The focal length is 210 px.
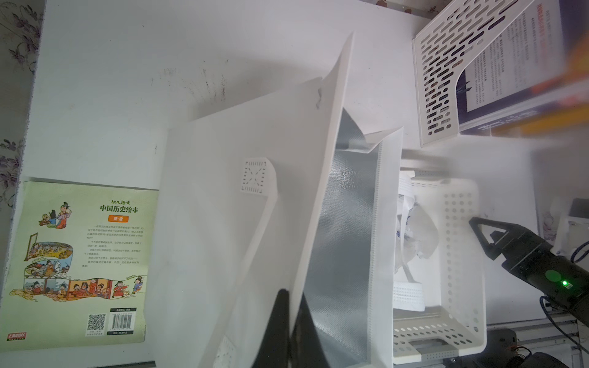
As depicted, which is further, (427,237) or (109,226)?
(427,237)

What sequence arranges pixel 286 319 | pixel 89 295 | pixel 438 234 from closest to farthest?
pixel 286 319 < pixel 89 295 < pixel 438 234

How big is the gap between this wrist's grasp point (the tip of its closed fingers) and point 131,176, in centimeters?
38.4

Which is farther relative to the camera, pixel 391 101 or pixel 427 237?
pixel 391 101

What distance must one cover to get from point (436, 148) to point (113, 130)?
67.1cm

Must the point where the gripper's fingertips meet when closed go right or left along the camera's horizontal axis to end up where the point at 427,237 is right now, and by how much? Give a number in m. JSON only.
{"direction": "right", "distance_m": 0.286}

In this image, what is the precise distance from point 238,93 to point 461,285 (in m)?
0.57

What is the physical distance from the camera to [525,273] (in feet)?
1.06

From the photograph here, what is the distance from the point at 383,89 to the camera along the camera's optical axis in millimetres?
483

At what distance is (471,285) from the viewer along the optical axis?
0.40 metres

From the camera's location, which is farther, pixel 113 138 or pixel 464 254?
pixel 464 254

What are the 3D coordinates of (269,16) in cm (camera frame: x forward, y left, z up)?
(44.2, 4.5, 33.1)

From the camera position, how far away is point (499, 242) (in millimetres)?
340

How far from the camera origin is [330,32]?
47.0cm

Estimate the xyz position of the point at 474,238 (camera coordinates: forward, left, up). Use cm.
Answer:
(39.7, -35.3, -10.3)

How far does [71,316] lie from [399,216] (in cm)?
57.5

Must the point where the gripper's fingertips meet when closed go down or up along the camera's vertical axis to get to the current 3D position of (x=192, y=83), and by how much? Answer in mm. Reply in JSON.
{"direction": "up", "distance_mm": 224}

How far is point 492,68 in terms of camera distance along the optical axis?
36.7 cm

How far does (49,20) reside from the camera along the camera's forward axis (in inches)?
13.90

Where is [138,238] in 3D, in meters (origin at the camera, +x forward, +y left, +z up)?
(0.347, 0.257, -0.089)

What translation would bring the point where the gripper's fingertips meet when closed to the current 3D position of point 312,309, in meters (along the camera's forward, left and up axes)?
(0.158, -0.026, -0.097)

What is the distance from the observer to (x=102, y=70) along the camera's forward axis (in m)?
0.36

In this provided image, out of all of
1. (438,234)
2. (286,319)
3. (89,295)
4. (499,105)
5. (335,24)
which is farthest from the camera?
(335,24)

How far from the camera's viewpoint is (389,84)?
488mm

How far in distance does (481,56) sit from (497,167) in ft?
0.96

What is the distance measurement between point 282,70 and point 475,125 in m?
0.39

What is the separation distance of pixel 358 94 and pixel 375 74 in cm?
7.0
